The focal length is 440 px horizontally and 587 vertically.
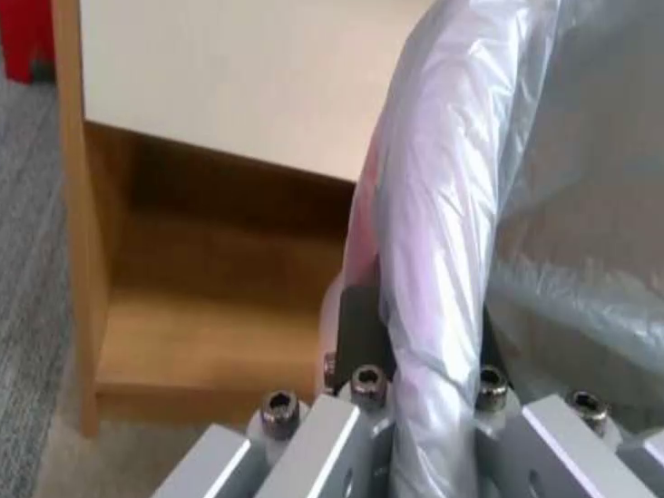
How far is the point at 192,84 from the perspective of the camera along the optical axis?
0.279 meters

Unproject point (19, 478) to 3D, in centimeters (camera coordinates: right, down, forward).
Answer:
(-28.1, 15.6, 41.6)

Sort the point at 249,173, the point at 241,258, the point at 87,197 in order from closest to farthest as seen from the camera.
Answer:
the point at 87,197 → the point at 241,258 → the point at 249,173

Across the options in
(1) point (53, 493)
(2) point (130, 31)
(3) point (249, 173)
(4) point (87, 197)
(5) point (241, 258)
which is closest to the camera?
(2) point (130, 31)

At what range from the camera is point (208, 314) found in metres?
0.494

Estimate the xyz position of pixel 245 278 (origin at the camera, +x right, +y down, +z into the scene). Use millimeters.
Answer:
(-103, 26, 543)

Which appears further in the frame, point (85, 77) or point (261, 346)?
point (261, 346)

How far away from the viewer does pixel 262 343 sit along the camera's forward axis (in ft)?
1.625

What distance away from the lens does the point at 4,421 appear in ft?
1.442

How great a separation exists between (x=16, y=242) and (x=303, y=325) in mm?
352

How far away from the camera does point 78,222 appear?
323 mm

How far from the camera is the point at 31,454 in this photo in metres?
0.429

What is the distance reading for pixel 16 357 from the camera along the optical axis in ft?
1.566

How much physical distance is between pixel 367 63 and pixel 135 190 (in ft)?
1.273

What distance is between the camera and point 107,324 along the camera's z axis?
17.75 inches

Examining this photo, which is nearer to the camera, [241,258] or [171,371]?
[171,371]

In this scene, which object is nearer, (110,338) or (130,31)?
(130,31)

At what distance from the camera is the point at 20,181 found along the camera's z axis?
24.04 inches

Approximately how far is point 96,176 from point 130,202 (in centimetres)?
20.5

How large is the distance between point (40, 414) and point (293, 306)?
26.5cm

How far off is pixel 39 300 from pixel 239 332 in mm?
232

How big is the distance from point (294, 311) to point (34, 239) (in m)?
0.325

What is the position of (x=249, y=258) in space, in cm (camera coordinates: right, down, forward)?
(-10.1, 1.0, 56.4)
